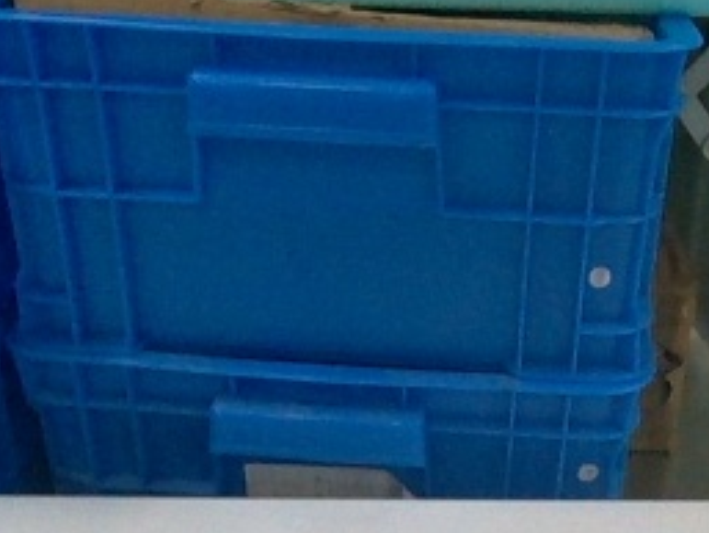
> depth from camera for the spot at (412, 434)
20.7 in
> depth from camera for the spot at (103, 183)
20.2 in
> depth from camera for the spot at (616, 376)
20.5 in
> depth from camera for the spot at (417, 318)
20.6 in
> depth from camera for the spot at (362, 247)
20.1 in
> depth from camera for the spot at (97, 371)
21.6 in
